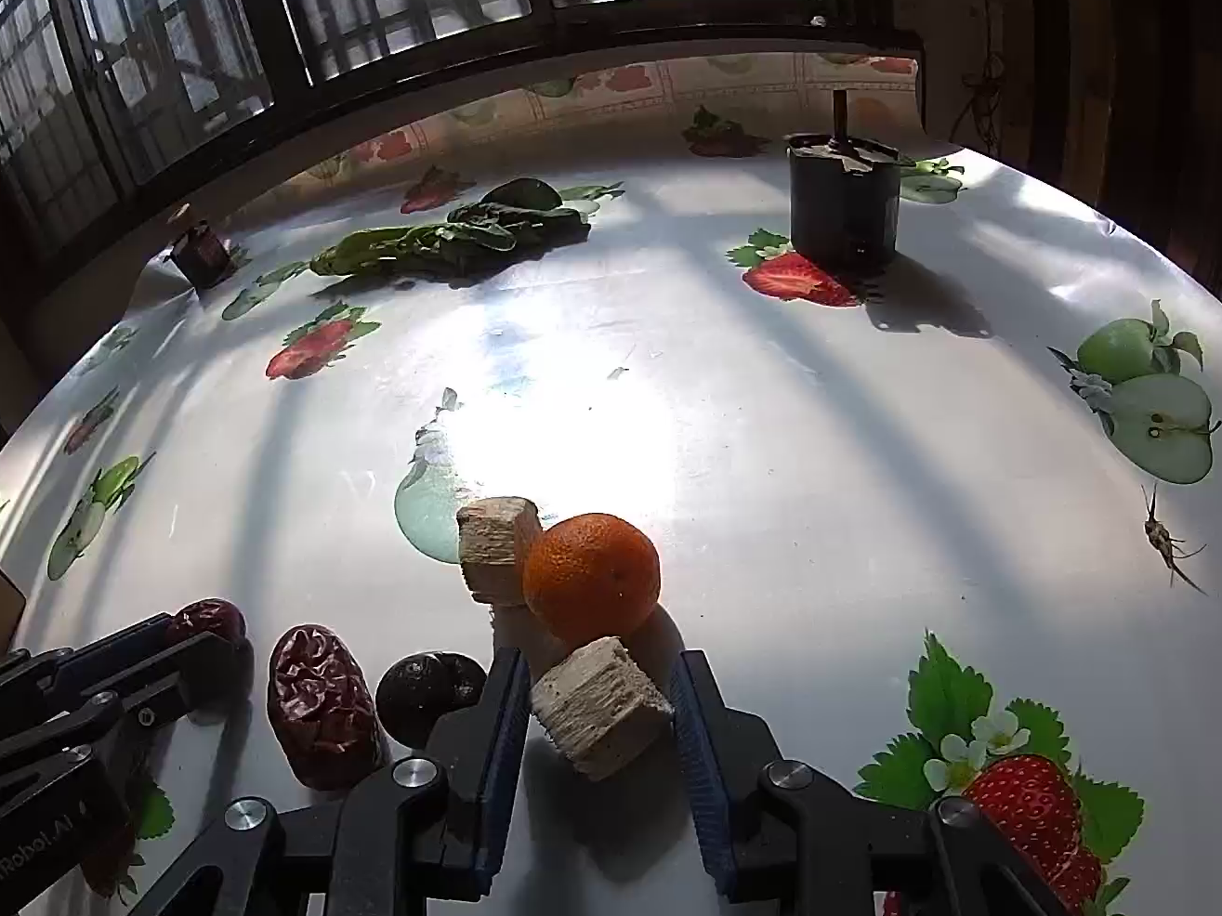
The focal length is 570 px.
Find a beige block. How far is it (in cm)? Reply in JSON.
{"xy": [595, 702], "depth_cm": 10.6}
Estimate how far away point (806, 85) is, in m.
0.372
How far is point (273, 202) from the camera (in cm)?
50.2
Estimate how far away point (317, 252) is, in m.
0.424
